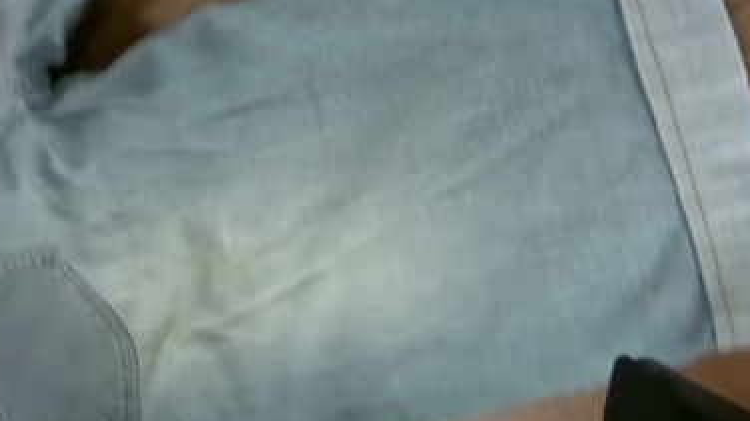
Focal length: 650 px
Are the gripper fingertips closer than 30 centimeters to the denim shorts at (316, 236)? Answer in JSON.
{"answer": true}

